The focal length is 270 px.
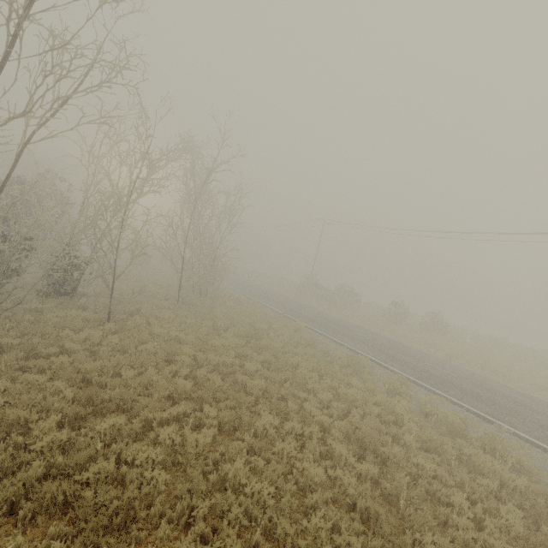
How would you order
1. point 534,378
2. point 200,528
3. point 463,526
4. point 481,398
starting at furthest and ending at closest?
point 534,378
point 481,398
point 463,526
point 200,528

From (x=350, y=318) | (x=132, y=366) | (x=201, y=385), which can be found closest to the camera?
(x=201, y=385)

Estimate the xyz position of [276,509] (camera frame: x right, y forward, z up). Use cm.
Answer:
(6, 520, -448)

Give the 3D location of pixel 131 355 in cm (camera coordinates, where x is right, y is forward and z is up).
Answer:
(-529, 1016, -303)

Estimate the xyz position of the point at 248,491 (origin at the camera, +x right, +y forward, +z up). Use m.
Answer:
(-0.48, 5.20, -4.12)

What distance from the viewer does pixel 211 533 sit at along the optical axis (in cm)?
446

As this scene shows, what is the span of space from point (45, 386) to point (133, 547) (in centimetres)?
536

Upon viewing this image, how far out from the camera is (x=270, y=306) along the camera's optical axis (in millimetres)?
26328

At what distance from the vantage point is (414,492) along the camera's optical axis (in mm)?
6039

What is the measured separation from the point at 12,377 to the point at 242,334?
9352 mm

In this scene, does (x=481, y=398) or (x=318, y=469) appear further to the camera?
(x=481, y=398)

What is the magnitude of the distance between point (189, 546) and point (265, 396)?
212 inches

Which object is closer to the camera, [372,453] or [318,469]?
[318,469]

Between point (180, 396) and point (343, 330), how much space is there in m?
15.9

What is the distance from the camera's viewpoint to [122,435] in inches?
247

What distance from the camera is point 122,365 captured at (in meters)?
9.15

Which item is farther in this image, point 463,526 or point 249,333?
point 249,333

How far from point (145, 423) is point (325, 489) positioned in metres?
4.65

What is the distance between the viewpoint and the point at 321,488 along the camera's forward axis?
235 inches

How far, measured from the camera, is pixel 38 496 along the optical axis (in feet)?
15.4

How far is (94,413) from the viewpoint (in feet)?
23.3

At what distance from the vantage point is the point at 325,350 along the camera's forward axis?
15.4 meters

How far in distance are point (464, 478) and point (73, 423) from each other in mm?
9595
